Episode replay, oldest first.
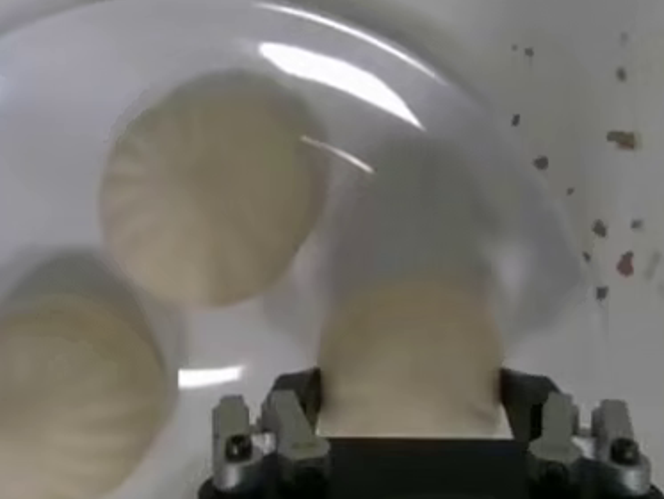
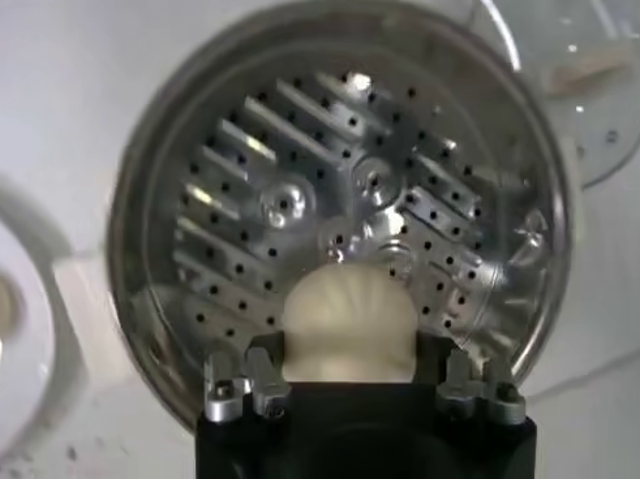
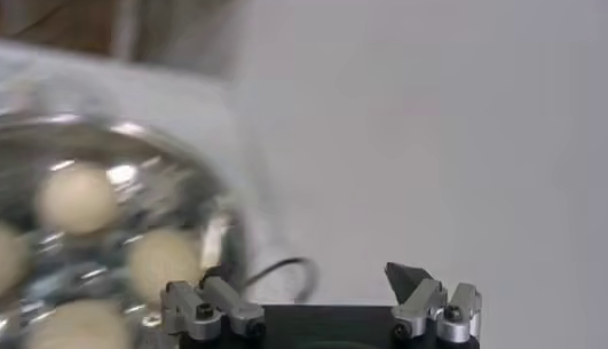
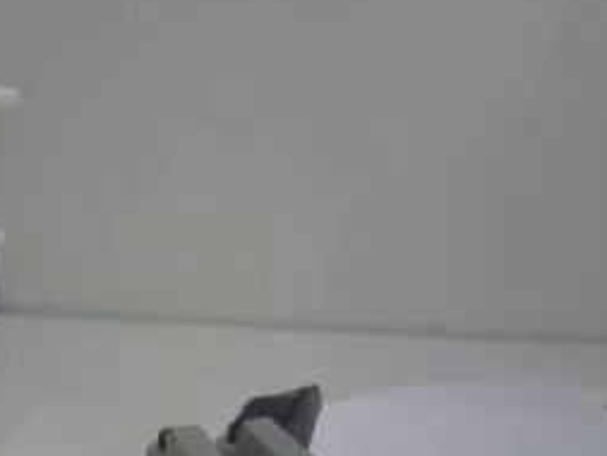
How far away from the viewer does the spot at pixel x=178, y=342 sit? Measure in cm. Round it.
62 centimeters
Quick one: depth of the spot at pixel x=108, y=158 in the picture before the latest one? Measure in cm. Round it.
40 centimeters
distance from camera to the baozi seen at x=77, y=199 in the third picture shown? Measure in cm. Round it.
36 centimeters
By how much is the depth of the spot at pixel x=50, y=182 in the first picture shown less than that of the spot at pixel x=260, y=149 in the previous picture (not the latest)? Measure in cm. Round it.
53 centimeters
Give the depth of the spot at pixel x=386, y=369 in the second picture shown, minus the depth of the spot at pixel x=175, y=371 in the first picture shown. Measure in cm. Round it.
-4 centimeters
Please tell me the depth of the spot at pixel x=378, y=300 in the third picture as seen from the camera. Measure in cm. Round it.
46 centimeters
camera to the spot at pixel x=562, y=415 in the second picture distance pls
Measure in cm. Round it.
51 centimeters
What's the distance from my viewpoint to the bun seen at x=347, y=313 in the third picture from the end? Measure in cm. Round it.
21 centimeters
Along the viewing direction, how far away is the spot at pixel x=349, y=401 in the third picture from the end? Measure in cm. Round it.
15 centimeters
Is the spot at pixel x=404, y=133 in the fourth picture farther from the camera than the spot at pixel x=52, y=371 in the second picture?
yes
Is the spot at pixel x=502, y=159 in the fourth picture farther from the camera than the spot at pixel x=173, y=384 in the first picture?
yes
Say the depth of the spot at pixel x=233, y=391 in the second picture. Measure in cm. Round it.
15 centimeters
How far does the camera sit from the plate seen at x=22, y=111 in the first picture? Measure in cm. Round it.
24 centimeters
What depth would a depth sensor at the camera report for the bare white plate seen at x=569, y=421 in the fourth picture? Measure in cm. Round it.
44 centimeters
